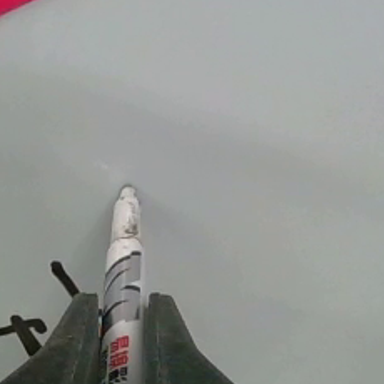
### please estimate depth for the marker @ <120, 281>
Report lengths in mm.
about 146 millimetres

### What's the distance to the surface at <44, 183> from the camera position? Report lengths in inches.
about 7 inches

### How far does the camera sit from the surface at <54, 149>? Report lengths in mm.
about 173 millimetres

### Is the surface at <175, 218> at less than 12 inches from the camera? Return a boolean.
true

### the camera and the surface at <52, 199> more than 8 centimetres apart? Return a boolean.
true

